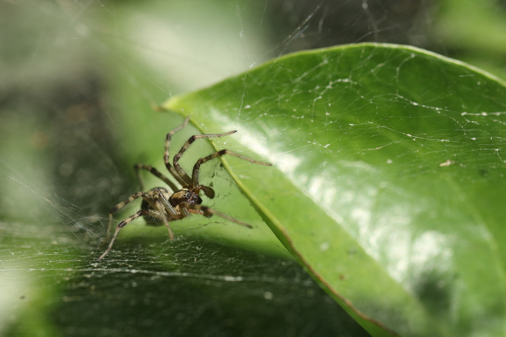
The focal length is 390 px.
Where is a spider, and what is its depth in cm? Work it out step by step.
Location: (177, 200)
Opposite edges: (99, 257), (235, 131)
Apparent size = √((235 − 99)² + (257 − 131)²) = 185 px
Physical size ≈ 2.3 cm
Depth = focal length × physical size ÷ apparent size = 390 × 2.3 ÷ 185 = 4.8 cm
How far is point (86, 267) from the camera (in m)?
0.04
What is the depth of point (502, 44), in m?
0.05
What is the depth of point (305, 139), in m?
0.03
